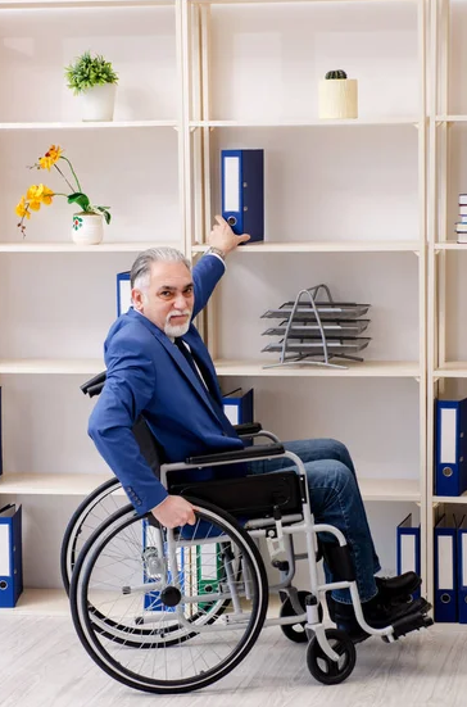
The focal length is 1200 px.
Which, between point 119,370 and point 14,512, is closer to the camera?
point 119,370

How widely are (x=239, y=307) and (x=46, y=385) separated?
74 cm

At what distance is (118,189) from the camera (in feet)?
13.3

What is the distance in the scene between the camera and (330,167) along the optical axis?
13.0 feet

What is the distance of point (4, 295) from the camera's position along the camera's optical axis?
4.19 metres

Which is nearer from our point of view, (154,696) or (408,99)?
(154,696)

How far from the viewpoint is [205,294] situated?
3649 mm

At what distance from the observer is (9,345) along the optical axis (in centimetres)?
420

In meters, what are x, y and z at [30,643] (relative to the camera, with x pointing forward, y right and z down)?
(3.71, -0.63, 0.90)

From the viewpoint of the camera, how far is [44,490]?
13.0 ft

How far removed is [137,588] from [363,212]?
4.86ft

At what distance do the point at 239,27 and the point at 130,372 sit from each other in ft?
4.54

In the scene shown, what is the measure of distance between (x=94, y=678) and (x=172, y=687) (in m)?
0.28

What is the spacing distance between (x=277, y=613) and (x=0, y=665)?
918 millimetres

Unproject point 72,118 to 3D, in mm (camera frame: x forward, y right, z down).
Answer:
(4061, -544, -793)

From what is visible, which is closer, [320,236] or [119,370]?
[119,370]

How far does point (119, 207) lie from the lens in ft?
13.4

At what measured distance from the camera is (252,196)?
383cm

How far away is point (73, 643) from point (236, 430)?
0.85m

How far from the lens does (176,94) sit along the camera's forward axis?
13.1 ft

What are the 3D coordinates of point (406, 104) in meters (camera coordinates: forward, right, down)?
(3.86, 0.56, -0.80)
